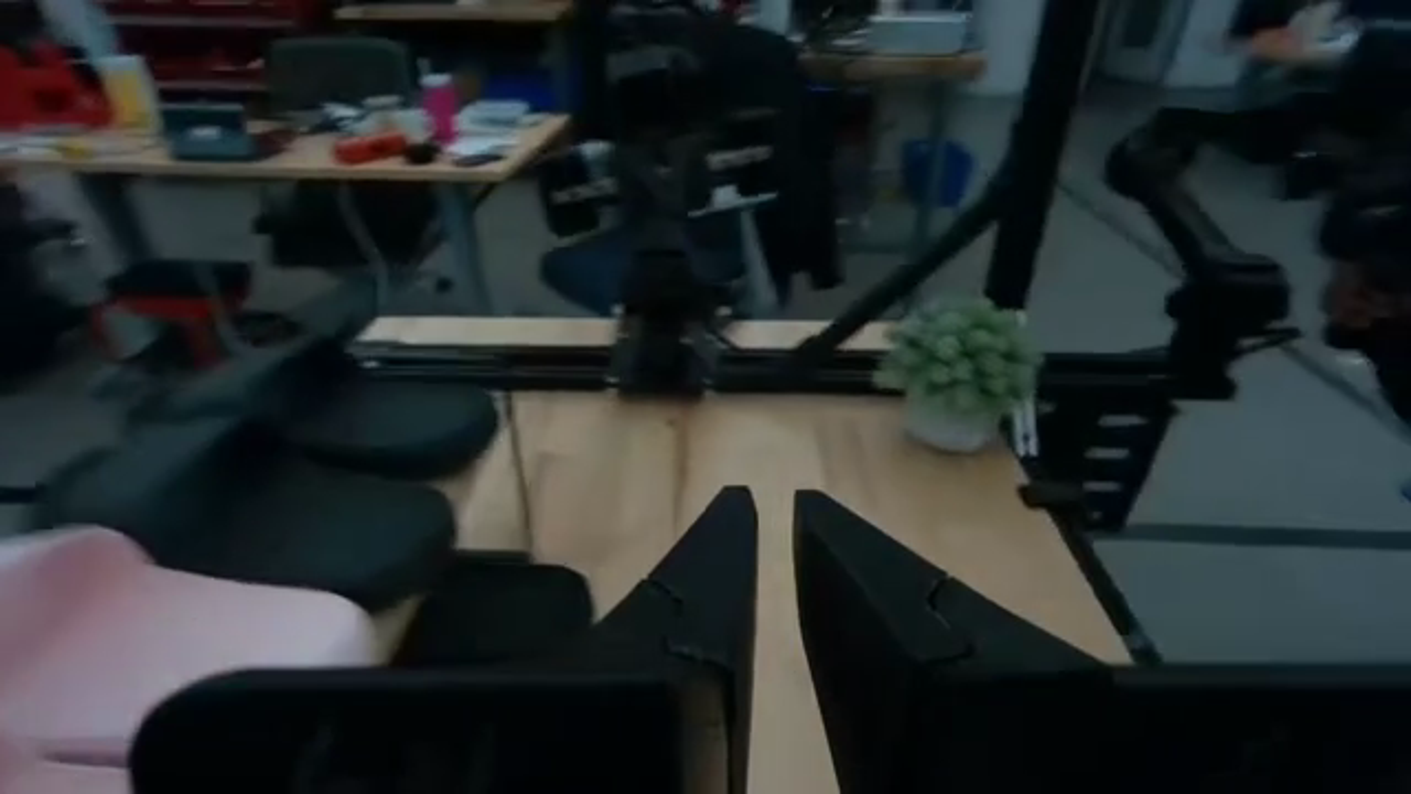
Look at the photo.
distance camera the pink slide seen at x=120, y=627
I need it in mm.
305 millimetres.
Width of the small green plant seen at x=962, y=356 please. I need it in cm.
14.2 centimetres.
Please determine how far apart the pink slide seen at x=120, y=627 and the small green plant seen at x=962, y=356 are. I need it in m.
0.620 metres.
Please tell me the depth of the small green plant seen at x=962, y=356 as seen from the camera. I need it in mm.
660 millimetres.
